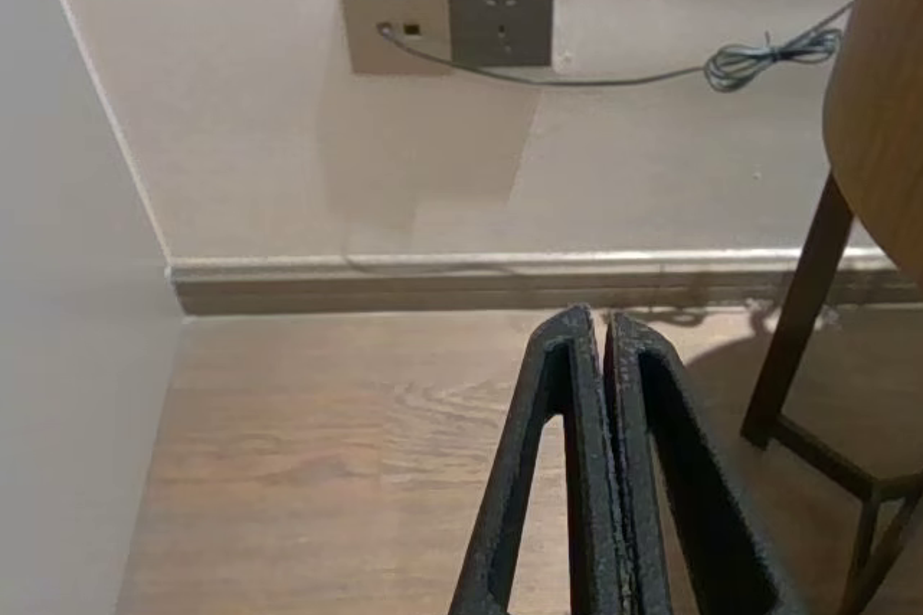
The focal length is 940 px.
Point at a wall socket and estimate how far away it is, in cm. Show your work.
Position in the image: (473, 15)
Endpoints: (344, 21), (552, 21)
Apparent size = 552 - 344 = 208 px
True size ~ 17.1 cm
Distance = focal length * true size / apparent size = 940 * 17.1 / 208 = 77.3 cm
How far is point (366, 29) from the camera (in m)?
0.779
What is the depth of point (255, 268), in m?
1.015
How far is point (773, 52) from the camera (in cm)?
80.5
